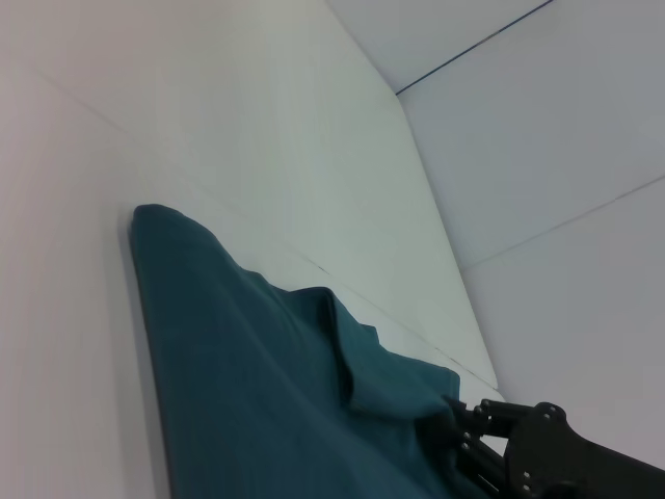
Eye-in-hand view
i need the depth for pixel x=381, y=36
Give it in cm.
Approximately 104 centimetres
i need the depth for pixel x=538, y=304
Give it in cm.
Approximately 89 centimetres
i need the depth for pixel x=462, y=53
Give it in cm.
Approximately 110 centimetres
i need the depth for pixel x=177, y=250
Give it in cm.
Approximately 32 centimetres
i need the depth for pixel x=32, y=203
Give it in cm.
Approximately 28 centimetres
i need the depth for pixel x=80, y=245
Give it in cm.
Approximately 29 centimetres
